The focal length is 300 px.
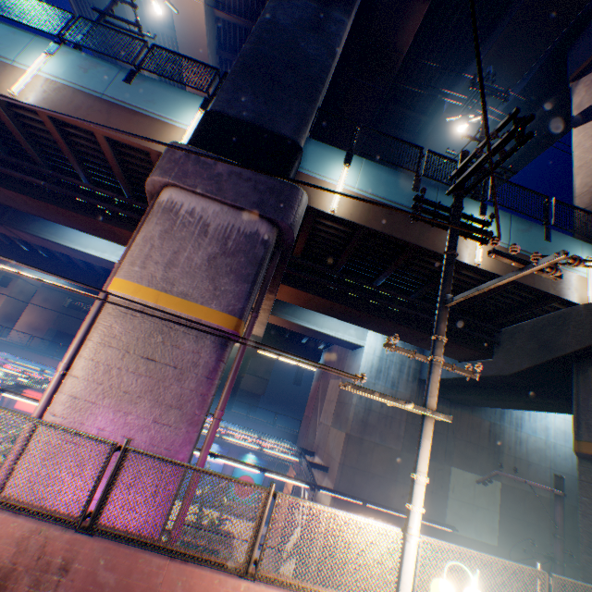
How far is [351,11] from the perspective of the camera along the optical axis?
11.5 meters

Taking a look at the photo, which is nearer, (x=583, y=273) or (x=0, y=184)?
(x=583, y=273)

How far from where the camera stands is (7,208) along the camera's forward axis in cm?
1655

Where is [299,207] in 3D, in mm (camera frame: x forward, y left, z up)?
(8430, -92, 2516)

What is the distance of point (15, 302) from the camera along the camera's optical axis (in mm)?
46156

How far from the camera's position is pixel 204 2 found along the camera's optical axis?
56.6 ft

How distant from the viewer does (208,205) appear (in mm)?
7906

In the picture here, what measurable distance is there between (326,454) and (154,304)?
15.1m

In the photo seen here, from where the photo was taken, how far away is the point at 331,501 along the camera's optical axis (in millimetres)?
14844

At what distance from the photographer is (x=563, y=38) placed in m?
15.2

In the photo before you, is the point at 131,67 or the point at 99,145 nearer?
the point at 99,145

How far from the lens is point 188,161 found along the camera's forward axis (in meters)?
8.11

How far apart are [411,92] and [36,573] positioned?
90.4 ft

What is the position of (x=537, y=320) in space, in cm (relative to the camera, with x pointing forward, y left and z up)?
(1105, -903, -92)

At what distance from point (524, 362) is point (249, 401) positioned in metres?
48.2

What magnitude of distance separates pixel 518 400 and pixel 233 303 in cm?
1269

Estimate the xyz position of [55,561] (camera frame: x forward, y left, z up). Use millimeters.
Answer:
(4160, 3374, -3725)

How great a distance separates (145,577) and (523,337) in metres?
13.3

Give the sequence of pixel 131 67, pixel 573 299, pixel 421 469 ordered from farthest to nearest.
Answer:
pixel 131 67
pixel 573 299
pixel 421 469

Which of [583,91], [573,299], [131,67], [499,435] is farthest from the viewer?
[131,67]

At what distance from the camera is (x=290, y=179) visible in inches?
149

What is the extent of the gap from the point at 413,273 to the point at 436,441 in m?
10.8
